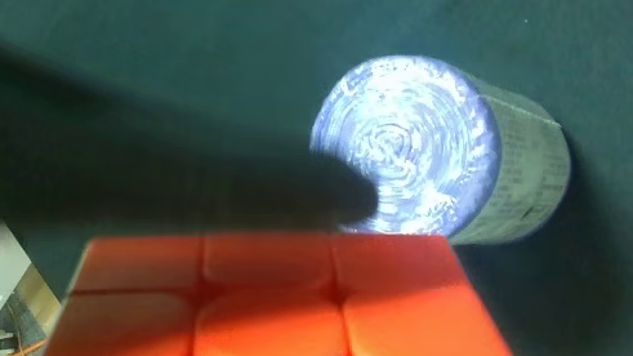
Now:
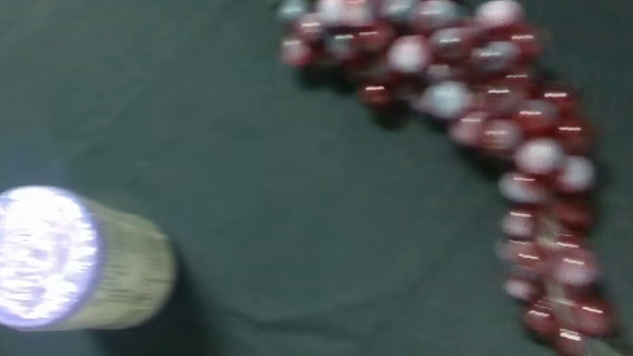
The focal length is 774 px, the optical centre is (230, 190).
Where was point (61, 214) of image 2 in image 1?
[436, 97]
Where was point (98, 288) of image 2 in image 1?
[488, 202]
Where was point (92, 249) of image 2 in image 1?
[479, 148]
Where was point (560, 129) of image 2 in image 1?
out of view
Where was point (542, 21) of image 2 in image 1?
out of view
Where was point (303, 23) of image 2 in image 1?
out of view
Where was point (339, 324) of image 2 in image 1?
out of view
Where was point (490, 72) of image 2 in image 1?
out of view
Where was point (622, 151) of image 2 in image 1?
out of view
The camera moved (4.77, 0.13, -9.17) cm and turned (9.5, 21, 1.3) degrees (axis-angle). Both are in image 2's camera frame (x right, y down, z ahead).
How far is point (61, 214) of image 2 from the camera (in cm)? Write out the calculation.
Same point in image 1: (436, 97)
Lens distortion: small
Corrected for the turn = (436, 97) rotated by (-9.5, -21, -1.3) degrees = (146, 227)
Disparity in x = 146 − 61 = 85 px
Pixels from centre = 146 − 230 = -84 px
Depth = (focal length × move right − pixels from centre × move ahead) ÷ disparity = (774 × 4.77 − (-84) × (-9.17)) ÷ 85 = (3691.98 − 770.28) ÷ 85 = 2921.7 ÷ 85 = 34.4 cm
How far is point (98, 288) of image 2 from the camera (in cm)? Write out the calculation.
Same point in image 1: (488, 202)
Lens distortion: small
Corrected for the turn = (488, 202) rotated by (-9.5, -21, -1.3) degrees = (198, 327)
Disparity in x = 198 − 98 = 100 px
Pixels from centre = 198 − 230 = -32 px
Depth = (focal length × move right − pixels from centre × move ahead) ÷ disparity = (774 × 4.77 − (-32) × (-9.17)) ÷ 100 = (3691.98 − 293.44) ÷ 100 = 3398.54 ÷ 100 = 34.0 cm
